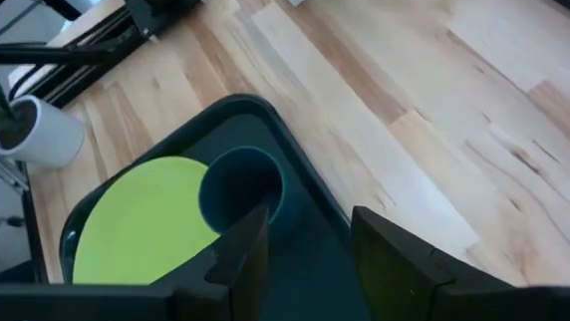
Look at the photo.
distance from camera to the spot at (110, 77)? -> 54.4 cm.
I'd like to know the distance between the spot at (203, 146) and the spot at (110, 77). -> 25.0 cm.
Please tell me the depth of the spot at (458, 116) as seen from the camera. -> 34.9 cm.
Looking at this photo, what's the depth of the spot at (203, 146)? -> 43.4 cm.
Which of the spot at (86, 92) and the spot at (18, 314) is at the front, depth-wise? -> The spot at (18, 314).
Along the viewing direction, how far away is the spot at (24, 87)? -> 58.2 cm.
